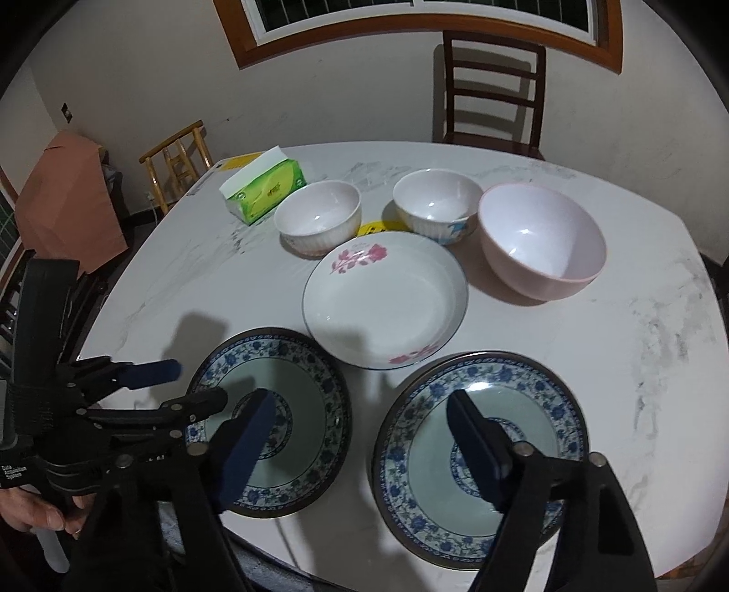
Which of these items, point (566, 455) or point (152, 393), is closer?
point (566, 455)

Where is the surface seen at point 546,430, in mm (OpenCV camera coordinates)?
(168, 104, 196)

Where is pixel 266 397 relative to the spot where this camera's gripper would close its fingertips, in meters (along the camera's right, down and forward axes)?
(-0.038, -0.003, -0.026)

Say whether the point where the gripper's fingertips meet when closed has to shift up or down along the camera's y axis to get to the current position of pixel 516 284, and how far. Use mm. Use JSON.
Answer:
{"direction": "up", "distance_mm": 65}

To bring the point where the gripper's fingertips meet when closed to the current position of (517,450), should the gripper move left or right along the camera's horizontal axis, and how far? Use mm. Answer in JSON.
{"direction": "right", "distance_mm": 48}

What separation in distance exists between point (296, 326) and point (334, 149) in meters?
0.44

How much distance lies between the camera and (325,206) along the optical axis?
375mm

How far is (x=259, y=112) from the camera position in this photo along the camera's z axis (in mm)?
982

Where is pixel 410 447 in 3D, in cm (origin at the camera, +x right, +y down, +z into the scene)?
(4.3, 11.3, 21.6)

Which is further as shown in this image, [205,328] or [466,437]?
[205,328]

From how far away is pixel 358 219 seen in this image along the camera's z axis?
0.33 m

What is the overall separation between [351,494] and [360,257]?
25.8 cm

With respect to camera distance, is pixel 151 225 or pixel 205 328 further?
pixel 151 225

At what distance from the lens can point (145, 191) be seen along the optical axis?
157.5cm

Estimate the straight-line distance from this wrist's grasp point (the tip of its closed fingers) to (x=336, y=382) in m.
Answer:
0.12

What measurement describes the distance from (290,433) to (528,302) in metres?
0.29

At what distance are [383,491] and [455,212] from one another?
34.3 centimetres

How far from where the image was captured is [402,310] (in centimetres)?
29.5

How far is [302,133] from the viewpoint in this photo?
1.06 meters

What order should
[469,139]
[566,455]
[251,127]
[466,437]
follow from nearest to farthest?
[466,437] < [566,455] < [469,139] < [251,127]

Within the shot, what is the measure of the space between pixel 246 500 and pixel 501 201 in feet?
1.34

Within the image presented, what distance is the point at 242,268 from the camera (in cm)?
38.4

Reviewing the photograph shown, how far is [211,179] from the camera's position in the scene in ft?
2.01

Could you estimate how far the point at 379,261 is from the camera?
330 millimetres

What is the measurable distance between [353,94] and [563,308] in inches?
42.67

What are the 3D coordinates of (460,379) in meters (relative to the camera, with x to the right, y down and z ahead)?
(0.090, 0.058, 0.235)

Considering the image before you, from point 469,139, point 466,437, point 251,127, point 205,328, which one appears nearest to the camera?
point 466,437
